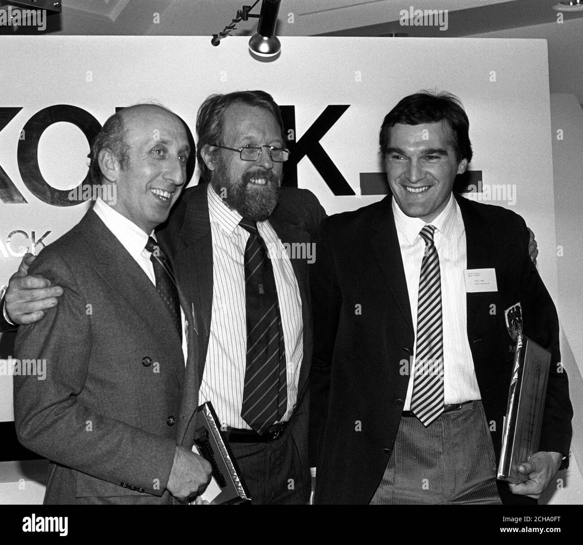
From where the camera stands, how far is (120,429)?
87.2 inches

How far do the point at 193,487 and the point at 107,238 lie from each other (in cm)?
84

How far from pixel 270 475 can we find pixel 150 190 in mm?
1179

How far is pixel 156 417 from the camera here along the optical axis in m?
2.36

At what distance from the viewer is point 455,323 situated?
281cm

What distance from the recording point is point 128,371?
230 cm

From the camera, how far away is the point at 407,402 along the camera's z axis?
2.71 metres

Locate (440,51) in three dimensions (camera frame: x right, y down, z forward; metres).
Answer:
(0.93, -1.38, 4.62)

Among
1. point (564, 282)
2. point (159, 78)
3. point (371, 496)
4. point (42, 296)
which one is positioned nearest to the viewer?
point (42, 296)

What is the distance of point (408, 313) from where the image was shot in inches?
110

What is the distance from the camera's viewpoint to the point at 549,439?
9.47 ft

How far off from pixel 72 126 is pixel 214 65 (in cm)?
93

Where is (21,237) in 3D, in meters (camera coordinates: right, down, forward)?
(-1.59, -0.21, 4.35)

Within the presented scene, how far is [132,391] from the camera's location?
2309mm

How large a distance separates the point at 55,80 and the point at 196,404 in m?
2.72

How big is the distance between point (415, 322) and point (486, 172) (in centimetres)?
215

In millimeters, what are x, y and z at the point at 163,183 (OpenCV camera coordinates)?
(-441, -309, 2547)

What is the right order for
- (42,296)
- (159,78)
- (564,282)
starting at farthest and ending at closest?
(564,282), (159,78), (42,296)

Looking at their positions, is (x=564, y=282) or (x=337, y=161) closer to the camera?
(x=337, y=161)

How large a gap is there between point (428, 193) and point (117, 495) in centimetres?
158

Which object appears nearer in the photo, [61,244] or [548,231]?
[61,244]

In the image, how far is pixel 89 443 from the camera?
2.16 m

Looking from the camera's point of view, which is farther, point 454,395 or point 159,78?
point 159,78
